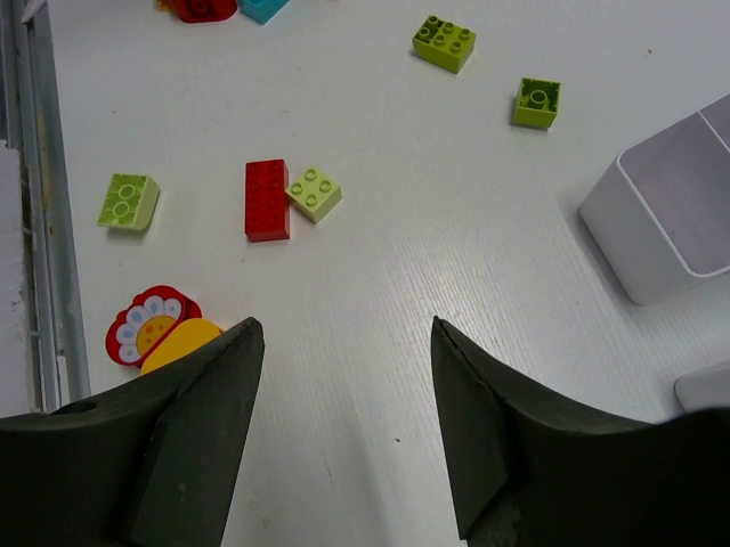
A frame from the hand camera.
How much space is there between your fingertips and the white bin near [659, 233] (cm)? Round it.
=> 23 cm
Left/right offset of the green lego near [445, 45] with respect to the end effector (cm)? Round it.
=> 7 cm to the right
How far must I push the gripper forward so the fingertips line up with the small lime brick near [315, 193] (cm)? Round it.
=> 19 cm
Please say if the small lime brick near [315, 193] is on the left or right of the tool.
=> left
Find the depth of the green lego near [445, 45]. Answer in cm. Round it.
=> 39 cm
